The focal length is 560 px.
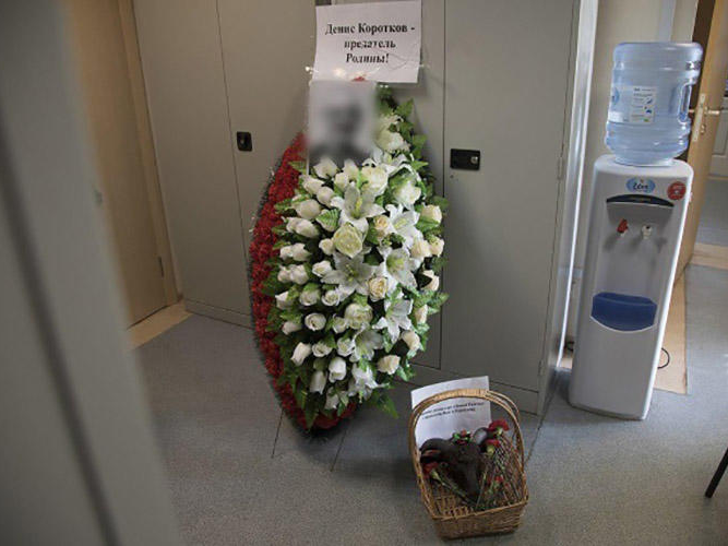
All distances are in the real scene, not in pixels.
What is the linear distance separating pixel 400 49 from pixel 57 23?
7.46 ft

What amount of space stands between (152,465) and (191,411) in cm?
254

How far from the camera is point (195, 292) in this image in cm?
362

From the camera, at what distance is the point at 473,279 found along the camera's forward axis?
258 centimetres

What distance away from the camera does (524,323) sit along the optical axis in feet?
8.30

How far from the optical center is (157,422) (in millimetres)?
2639

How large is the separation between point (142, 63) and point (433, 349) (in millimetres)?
2294

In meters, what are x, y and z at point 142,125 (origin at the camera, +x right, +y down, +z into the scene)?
(-1.31, -0.87, 3.34)

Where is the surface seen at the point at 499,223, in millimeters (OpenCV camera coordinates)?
(586, -215, 2435)

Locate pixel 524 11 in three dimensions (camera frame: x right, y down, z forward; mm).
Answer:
(597, -972, 2093)

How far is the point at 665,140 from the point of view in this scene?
2662mm

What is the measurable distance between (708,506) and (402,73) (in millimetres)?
2033

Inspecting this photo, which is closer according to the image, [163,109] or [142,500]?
[142,500]

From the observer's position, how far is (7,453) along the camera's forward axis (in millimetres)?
257

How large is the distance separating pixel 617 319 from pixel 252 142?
2.00 metres

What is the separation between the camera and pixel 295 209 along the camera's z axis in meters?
2.02

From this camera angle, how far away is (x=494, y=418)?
8.48 ft

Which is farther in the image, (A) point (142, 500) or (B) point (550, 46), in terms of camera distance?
(B) point (550, 46)

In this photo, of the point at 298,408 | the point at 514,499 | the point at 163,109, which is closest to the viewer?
the point at 514,499

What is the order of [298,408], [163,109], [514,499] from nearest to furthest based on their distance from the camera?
[514,499] < [298,408] < [163,109]

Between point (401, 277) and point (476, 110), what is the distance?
0.81 m

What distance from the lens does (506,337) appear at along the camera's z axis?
8.51 ft

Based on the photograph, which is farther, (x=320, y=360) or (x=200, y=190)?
(x=200, y=190)
